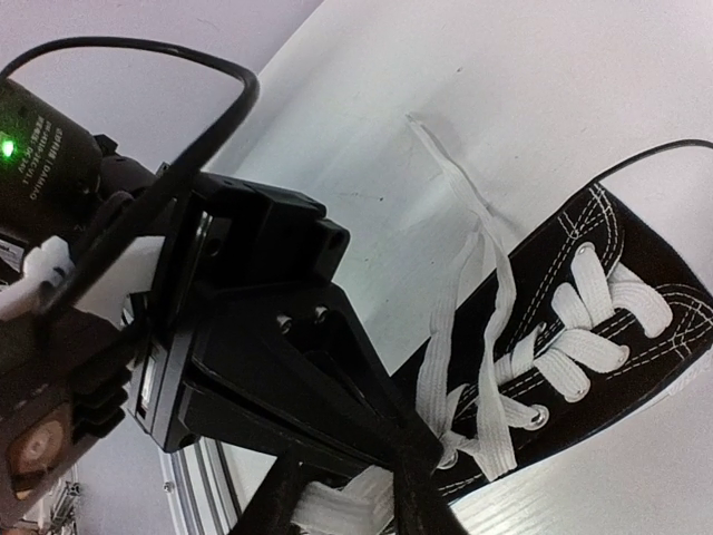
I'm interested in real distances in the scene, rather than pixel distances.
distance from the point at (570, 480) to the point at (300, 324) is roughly 128 mm
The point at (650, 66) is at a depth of 145 mm.
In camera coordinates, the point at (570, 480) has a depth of 124 mm.
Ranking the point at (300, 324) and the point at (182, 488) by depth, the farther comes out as the point at (182, 488).
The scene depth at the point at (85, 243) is 86 mm.
